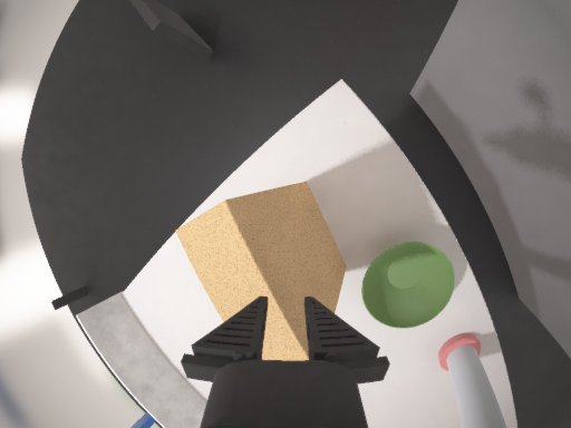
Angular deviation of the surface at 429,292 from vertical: 40 degrees
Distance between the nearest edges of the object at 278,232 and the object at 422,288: 28 mm
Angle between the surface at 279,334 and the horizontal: 0 degrees
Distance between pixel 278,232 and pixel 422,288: 275 mm
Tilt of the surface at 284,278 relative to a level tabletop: 90 degrees
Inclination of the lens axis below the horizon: 69 degrees
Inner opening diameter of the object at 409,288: 136 mm
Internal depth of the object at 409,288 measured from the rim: 55 mm
